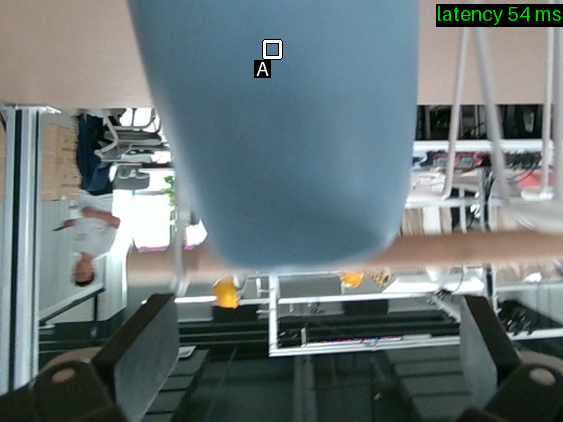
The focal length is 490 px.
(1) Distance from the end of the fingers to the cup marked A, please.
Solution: about 98 mm
